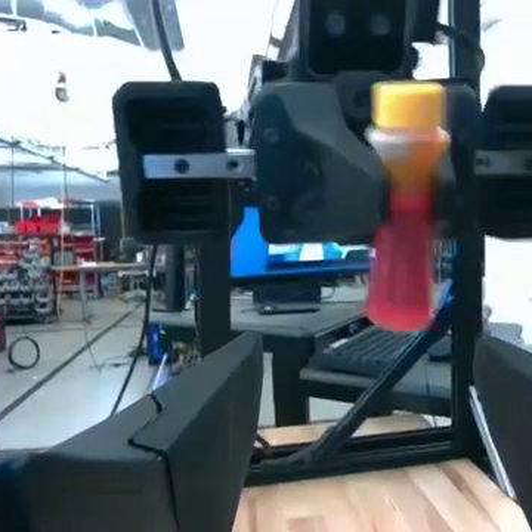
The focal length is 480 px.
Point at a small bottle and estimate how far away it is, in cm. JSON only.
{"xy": [408, 139], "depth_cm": 11.4}
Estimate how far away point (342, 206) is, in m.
0.139
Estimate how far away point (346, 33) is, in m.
0.194
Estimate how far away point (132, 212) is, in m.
0.184
